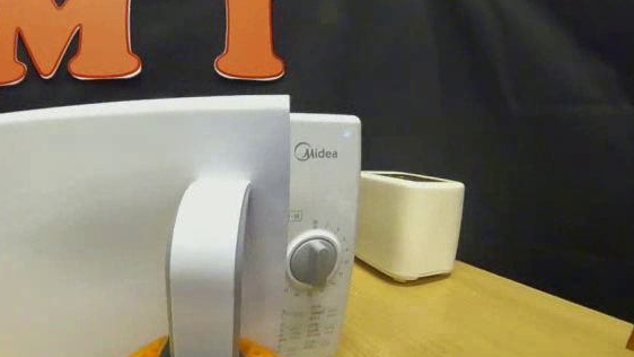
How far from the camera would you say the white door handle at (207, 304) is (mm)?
99
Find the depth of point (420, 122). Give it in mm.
775
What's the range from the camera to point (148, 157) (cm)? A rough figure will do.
12
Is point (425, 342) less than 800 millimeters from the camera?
Yep
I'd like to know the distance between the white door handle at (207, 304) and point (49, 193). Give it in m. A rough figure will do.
0.08
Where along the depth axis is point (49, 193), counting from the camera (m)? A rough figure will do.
0.11
